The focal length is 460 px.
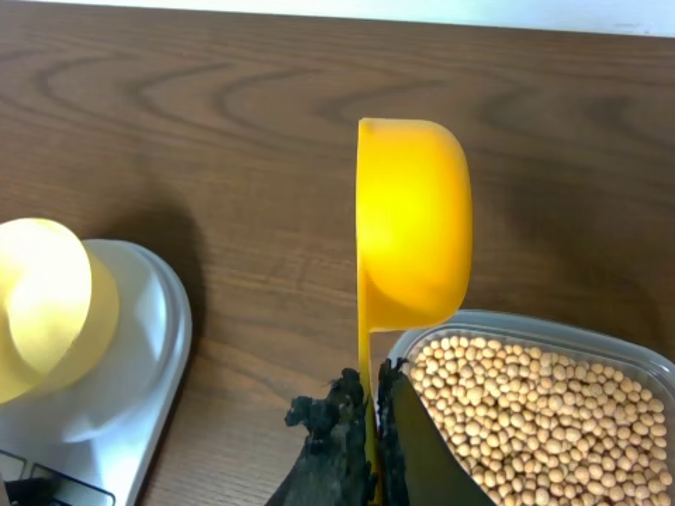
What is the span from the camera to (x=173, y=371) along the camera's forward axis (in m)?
0.319

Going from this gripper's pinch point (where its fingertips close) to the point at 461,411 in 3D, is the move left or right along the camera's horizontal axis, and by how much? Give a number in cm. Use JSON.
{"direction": "right", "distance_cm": 6.4}

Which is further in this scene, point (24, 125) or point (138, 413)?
point (24, 125)

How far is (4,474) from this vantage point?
1.037 ft

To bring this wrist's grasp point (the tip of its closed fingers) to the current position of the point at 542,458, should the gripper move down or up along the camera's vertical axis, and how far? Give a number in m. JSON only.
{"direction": "down", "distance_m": 0.073}

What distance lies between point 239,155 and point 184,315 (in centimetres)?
14.6

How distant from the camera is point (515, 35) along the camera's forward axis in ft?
1.285

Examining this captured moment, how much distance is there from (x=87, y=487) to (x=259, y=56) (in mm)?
372

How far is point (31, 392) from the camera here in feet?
0.886

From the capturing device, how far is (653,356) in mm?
224

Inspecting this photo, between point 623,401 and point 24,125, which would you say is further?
point 24,125

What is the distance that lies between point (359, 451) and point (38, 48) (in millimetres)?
581

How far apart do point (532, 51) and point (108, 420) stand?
433mm

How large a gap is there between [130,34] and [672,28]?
506mm

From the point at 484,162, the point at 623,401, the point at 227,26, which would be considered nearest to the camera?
the point at 623,401

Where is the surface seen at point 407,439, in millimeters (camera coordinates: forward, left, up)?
(68, -11, -28)

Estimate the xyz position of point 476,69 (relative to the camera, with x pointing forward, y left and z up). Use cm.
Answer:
(38.6, -12.0, 15.8)

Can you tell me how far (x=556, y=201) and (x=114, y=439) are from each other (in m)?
0.352

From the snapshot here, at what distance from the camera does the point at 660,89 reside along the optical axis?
0.352 meters

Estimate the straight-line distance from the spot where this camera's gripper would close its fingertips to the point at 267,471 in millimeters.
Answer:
243

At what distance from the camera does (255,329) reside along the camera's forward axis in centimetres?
34.1

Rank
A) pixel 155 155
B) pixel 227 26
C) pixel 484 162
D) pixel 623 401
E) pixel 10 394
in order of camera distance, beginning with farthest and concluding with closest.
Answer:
pixel 227 26 → pixel 155 155 → pixel 484 162 → pixel 10 394 → pixel 623 401

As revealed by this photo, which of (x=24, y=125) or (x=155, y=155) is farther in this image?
(x=24, y=125)

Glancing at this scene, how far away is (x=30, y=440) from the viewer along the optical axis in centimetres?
31.8

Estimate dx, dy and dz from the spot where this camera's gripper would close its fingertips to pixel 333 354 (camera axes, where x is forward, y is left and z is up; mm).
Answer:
(229, 6, -38)

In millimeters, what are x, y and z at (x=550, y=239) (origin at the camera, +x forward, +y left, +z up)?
(325, -155, 10)

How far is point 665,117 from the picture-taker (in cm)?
34.3
